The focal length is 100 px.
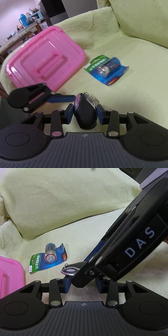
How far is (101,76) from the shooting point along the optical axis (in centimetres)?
23.9

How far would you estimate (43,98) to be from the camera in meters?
0.159

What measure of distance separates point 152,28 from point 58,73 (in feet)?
1.203

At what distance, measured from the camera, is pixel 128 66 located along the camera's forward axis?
0.764 ft

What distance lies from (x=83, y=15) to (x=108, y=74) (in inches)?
11.41

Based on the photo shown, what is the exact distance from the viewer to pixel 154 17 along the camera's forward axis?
19.8 cm

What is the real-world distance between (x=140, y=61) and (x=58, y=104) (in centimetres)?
25.5

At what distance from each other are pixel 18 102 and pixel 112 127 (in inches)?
5.89

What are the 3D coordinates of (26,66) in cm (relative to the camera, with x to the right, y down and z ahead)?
(-17.0, -5.1, 24.6)

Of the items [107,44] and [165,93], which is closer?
[165,93]

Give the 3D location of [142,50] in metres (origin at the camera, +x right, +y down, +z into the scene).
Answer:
(0.198, -0.114, 0.272)

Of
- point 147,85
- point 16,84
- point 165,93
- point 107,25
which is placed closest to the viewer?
point 165,93

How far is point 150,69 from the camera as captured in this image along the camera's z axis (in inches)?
8.11

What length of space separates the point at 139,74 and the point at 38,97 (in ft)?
0.753

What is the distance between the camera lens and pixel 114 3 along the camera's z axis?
0.314 m

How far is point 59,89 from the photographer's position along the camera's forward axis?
268 mm

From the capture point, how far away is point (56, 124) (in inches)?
2.68

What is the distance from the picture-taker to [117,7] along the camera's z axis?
31.5 cm

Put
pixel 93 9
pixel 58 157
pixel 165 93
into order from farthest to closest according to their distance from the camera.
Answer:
pixel 93 9 → pixel 165 93 → pixel 58 157

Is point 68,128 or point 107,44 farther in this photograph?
point 107,44

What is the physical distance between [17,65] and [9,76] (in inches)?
1.77

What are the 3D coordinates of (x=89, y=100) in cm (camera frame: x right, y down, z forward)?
(0.7, 2.2, 13.0)

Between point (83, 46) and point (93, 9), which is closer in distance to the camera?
point (83, 46)
